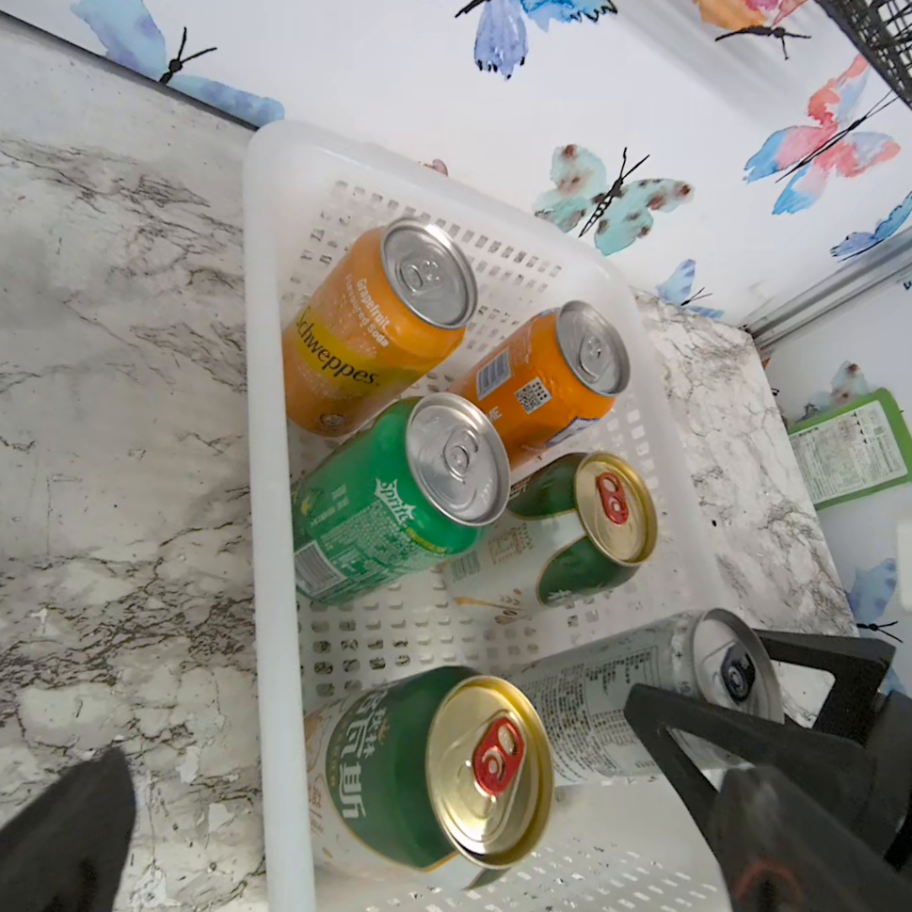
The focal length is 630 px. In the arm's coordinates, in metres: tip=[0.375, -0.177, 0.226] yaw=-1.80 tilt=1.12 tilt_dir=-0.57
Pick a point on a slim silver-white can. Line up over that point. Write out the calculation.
Slim silver-white can: at (614, 701)
Where the gripper would land: (112, 829)
Gap right in the picture ~ 0.148 m
Gap up in the picture ~ 0.039 m
Picture right, in the arm's axes = (cos(yaw), sin(yaw)) = (cos(-1.80), sin(-1.80)) = (-0.227, -0.974)
Picture up, in the arm's axes = (-sin(yaw), cos(yaw)) = (0.974, -0.227)
Move = gap right * picture right + gap up * picture up = 0.148 * (-0.227, -0.974) + 0.039 * (0.974, -0.227) = (0.004, -0.153) m
Goal = tip + move = (0.375, -0.177) + (0.004, -0.153) = (0.379, -0.330) m
Length of the move = sqrt(0.004**2 + (-0.153)**2) = 0.153 m
Lined up before the move (within 0.02 m)? 0.153 >= 0.02, so no
